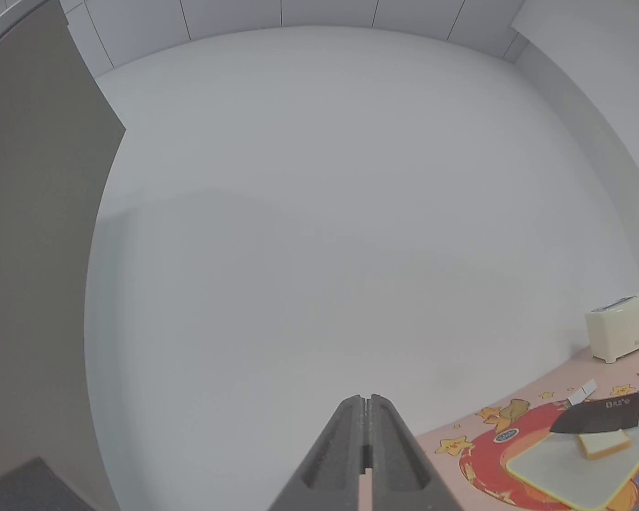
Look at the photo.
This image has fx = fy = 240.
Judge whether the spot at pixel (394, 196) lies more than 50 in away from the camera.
No
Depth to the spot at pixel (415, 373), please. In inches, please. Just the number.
18.5
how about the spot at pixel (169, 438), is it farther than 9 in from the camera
Yes
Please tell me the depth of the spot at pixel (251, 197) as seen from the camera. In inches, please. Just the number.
20.6
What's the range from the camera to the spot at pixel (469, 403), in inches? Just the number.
17.5
